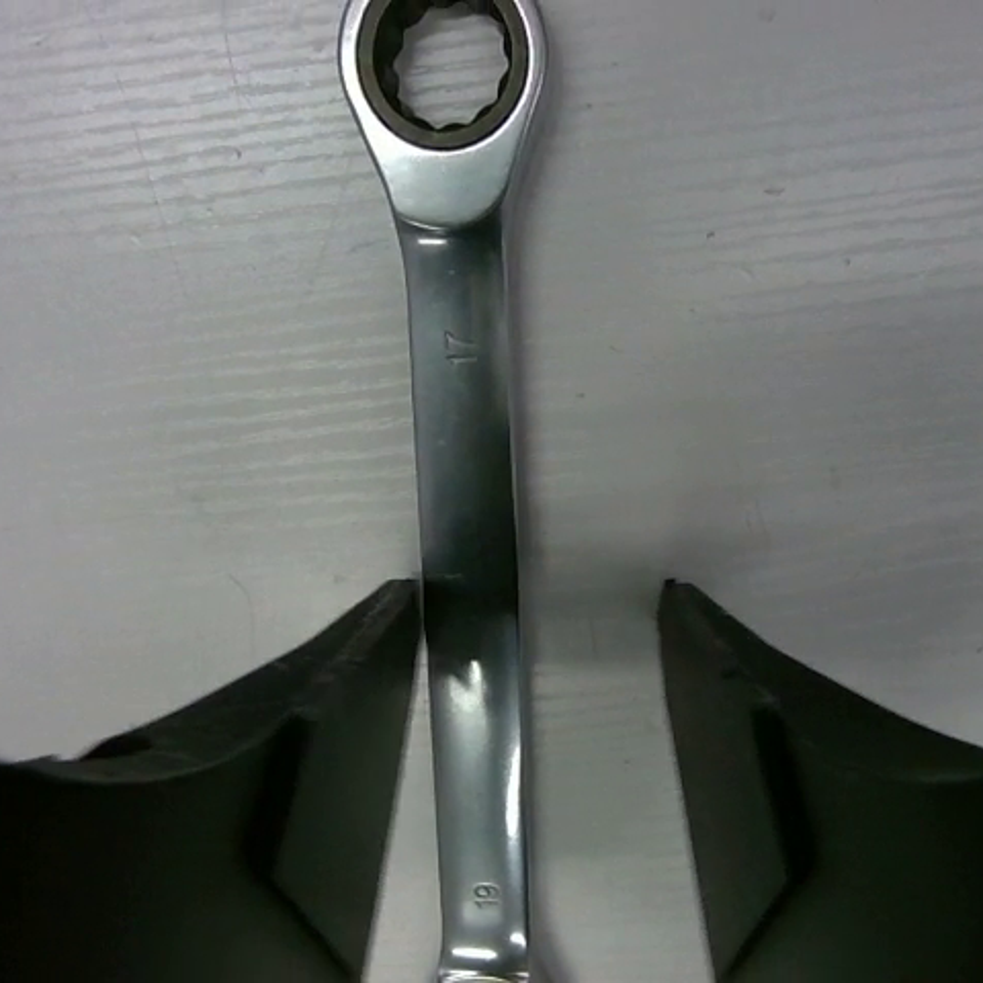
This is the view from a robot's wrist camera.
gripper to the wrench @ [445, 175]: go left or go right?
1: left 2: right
1
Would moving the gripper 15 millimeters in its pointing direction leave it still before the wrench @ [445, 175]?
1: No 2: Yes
2
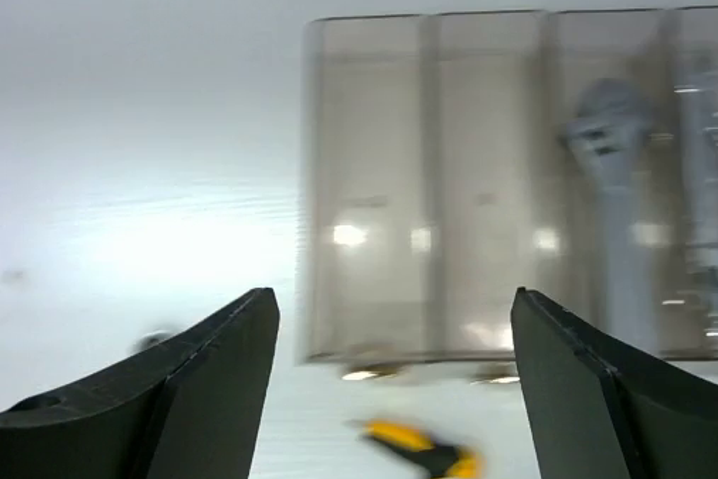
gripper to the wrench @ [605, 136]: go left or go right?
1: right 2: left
1
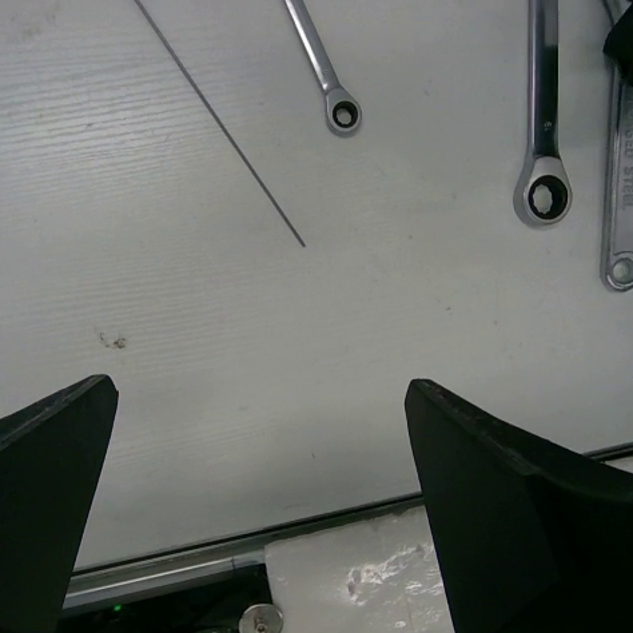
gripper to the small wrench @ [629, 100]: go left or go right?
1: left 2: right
2
